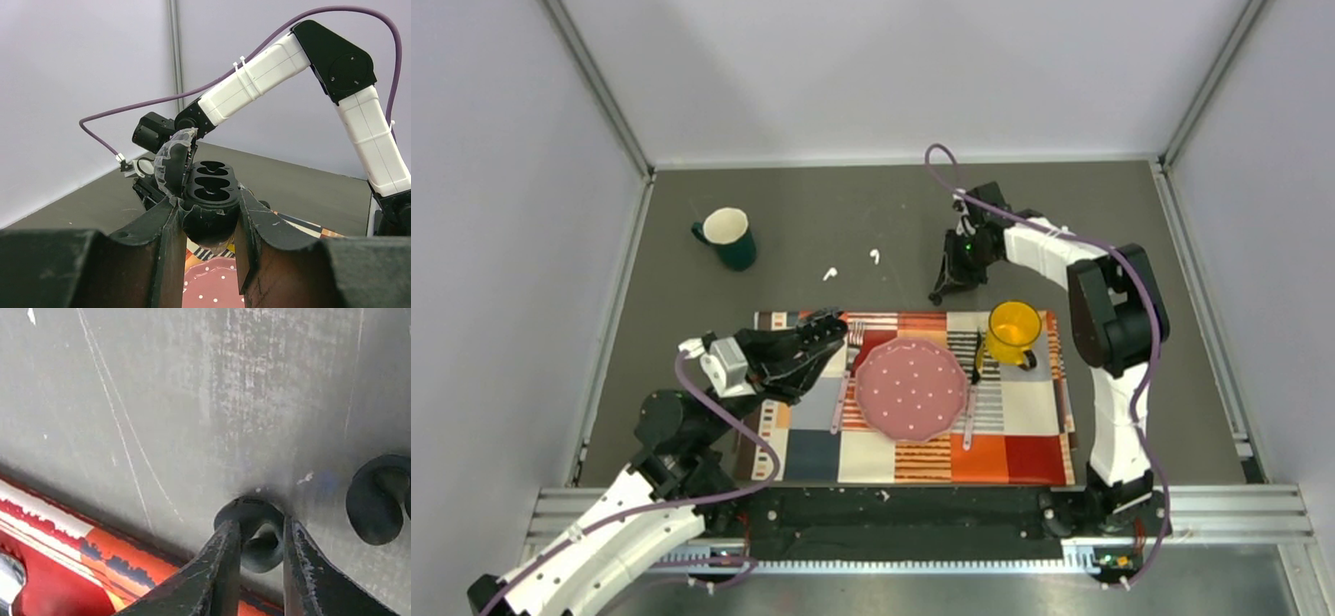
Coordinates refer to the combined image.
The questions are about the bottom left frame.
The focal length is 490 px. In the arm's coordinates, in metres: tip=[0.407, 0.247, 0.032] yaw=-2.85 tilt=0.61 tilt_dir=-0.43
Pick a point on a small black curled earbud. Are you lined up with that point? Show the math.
Small black curled earbud: at (249, 511)
Going straight down, the gripper lands at: (271, 519)
Gap right in the image: about -0.007 m
Gap up in the image: about 0.002 m
Image right, in the arm's axes = (cos(yaw), sin(yaw)) = (cos(-2.85), sin(-2.85)) = (-0.958, -0.287)
Image up, in the arm's axes = (-sin(yaw), cos(yaw)) = (0.287, -0.958)
Move = gap right * image right + gap up * image up = -0.007 * (-0.958, -0.287) + 0.002 * (0.287, -0.958) = (0.007, 0.000) m
New position = tip + move = (0.407, 0.247) + (0.007, 0.000) = (0.414, 0.247) m
Length of the move = sqrt(0.007^2 + 0.000^2) = 0.007 m
Lined up (within 0.02 m)? 0.007 < 0.02, so yes
